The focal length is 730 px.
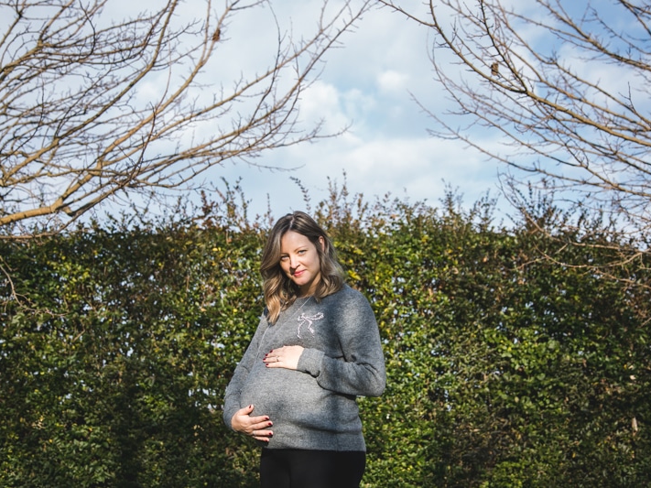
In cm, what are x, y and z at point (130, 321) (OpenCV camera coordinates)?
(-135, 54, 504)

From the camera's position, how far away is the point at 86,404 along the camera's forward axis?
195 inches

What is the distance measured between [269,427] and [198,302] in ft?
8.88

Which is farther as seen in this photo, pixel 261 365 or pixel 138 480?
pixel 138 480

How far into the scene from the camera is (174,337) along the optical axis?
500cm

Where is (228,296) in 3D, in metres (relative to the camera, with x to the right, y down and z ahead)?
(-0.67, 0.36, 5.04)

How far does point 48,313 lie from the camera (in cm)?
493

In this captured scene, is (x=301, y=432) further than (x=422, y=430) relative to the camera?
No

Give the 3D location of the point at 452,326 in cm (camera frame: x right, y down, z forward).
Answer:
(89, 58, 512)

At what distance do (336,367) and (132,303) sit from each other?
301 centimetres

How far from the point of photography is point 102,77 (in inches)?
201

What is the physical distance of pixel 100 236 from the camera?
5.15 m

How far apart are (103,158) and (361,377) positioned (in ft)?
10.6

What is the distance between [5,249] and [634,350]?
4.49 meters

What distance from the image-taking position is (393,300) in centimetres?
513

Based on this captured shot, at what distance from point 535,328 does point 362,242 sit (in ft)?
4.47

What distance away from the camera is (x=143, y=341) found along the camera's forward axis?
5.00 m

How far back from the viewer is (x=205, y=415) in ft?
16.3

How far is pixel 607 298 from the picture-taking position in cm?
524

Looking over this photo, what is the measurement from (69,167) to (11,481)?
7.13ft
